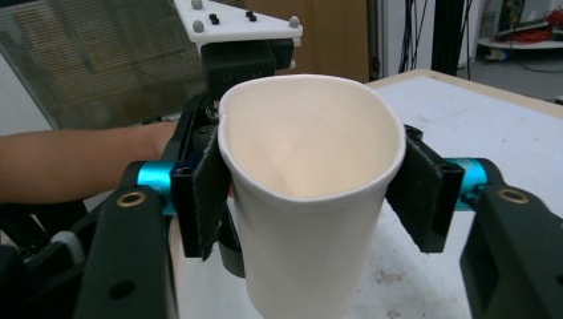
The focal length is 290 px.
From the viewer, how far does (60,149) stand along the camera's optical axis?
11.37 inches

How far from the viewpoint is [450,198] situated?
3.10 inches

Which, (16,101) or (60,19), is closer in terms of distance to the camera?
(60,19)

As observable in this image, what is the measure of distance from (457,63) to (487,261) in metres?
1.449

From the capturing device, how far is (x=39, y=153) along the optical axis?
288 mm

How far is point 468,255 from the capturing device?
3.05 inches

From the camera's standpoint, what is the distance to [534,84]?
1.956m

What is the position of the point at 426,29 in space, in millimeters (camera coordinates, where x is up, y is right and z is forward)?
(599, 673, 1318)

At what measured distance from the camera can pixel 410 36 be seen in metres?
1.144

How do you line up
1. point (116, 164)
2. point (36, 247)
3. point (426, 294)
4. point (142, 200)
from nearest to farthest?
point (142, 200) < point (426, 294) < point (116, 164) < point (36, 247)

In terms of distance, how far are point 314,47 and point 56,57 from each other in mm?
1375

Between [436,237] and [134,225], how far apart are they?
0.081 meters

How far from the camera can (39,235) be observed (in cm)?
116.5

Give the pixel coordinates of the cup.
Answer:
(311, 200)

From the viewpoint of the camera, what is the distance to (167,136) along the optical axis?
0.276 m

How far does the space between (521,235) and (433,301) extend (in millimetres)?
186

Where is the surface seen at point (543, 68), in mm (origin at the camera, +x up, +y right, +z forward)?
(679, 1952, 2126)
